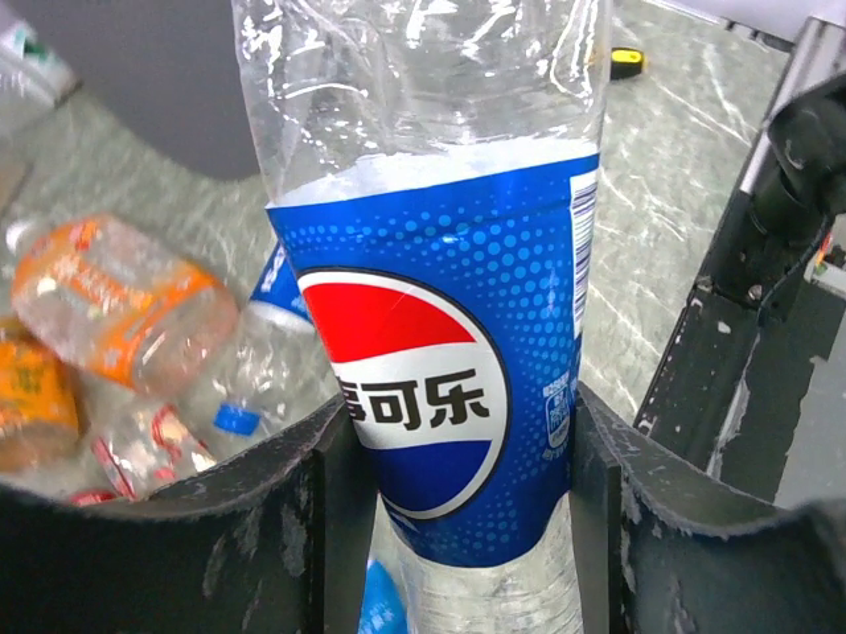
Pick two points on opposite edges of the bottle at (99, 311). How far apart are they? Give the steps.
Physical size ~ 10.7 cm
Endpoints: (68, 362), (146, 237)
Apparent size = sqrt((146 - 68)**2 + (362 - 237)**2) = 147 px
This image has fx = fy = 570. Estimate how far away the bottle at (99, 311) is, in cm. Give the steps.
Distance = focal length * physical size / apparent size = 570 * 10.7 / 147 = 41.5 cm
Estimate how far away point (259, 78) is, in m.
0.093
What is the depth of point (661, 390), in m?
0.467
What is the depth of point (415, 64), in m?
0.093
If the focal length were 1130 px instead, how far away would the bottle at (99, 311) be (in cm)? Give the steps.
Distance = focal length * physical size / apparent size = 1130 * 10.7 / 147 = 82.3 cm
